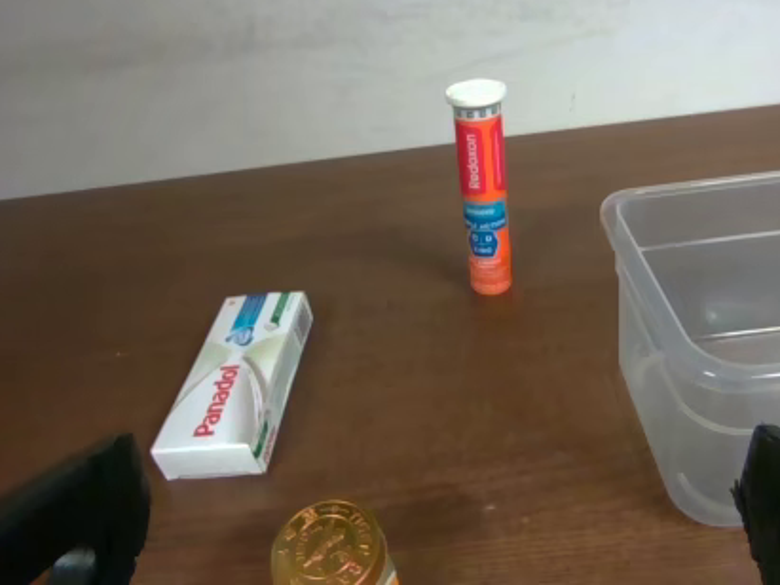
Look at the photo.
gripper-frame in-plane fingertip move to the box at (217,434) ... Left 11.1 cm; down 13.9 cm
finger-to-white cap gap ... 27.3 cm
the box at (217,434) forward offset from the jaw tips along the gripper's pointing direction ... 15.4 cm
